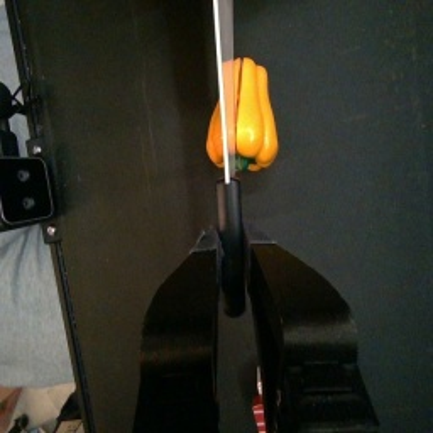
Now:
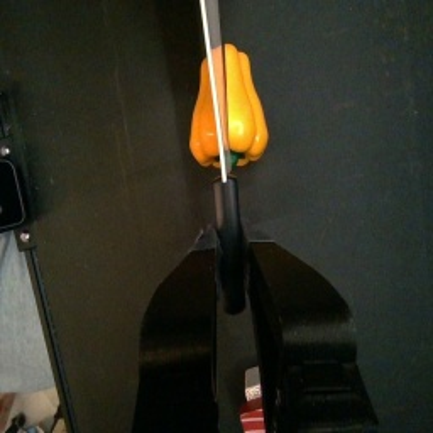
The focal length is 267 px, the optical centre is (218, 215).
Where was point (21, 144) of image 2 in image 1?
[52, 144]
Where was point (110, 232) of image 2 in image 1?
[132, 229]
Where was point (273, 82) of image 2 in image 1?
[289, 94]
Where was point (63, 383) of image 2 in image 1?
[81, 373]
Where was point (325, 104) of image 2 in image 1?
[338, 116]
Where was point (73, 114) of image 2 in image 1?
[101, 117]
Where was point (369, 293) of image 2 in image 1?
[378, 295]
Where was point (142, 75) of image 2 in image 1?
[168, 83]
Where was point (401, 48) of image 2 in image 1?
[409, 67]
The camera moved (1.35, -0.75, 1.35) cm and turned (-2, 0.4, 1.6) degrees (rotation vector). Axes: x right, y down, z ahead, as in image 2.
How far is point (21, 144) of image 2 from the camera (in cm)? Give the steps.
Same point in image 1: (52, 144)
Lens distortion: small, but non-square pixels can throw off triangulation
Estimated depth ≈ 23.3 cm
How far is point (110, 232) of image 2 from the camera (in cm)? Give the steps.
Same point in image 1: (132, 229)
Lens distortion: small
Corrected for the turn = (132, 229) rotated by (2, -0.4, -1.6) degrees = (130, 222)
Shift in x = 130 − 110 = 20 px
Pixels from centre = 130 − 218 = -88 px
Depth = (focal length × move right − pixels from centre × move ahead) ÷ shift = (267 × 1.35 − (-88) × 1.35) ÷ 20 = (360.45 − (-118.8)) ÷ 20 = 479.25 ÷ 20 = 24.0 cm
